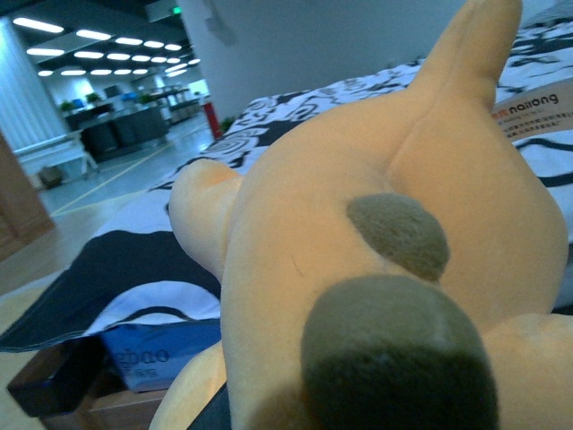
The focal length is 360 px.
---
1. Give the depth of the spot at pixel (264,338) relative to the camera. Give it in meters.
0.064
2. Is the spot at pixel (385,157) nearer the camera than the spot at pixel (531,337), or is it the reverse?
spot at pixel (531,337)
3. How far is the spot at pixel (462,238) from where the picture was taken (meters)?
0.101
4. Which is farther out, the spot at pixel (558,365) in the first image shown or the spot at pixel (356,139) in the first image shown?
spot at pixel (356,139) in the first image shown
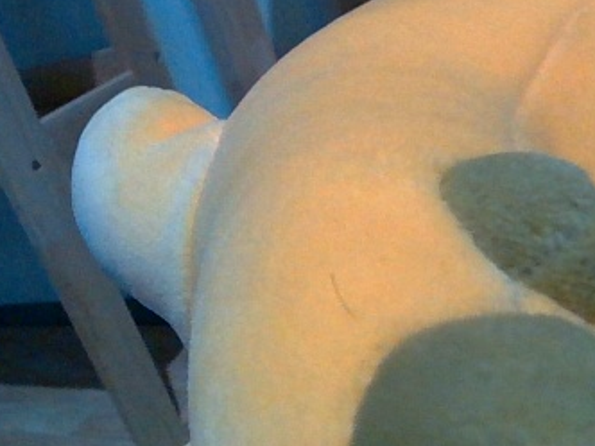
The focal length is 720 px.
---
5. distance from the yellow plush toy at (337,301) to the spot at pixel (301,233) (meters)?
0.010
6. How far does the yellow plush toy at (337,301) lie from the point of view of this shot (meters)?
0.067
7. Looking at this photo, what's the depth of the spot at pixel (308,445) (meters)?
0.061
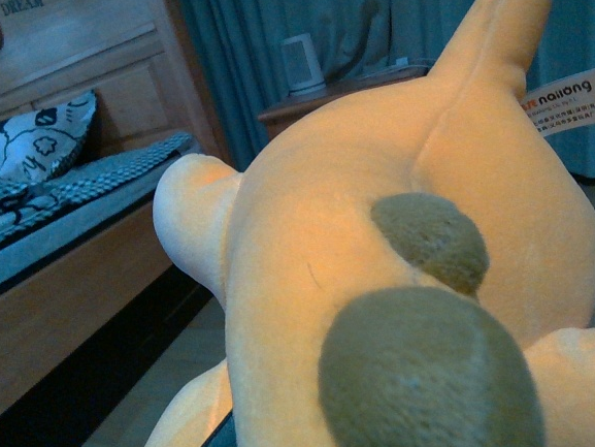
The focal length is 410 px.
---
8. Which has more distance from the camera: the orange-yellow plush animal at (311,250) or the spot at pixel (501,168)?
spot at pixel (501,168)
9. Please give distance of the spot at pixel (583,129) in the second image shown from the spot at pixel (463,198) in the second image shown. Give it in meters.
0.045
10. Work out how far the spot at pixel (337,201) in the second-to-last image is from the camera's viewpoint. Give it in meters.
0.074
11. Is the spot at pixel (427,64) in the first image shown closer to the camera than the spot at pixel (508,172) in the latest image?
no
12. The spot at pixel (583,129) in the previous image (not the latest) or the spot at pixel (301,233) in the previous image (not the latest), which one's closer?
spot at pixel (301,233) in the previous image (not the latest)
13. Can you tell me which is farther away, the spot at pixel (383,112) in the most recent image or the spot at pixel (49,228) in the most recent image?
spot at pixel (49,228) in the most recent image
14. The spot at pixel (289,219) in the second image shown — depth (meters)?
0.076
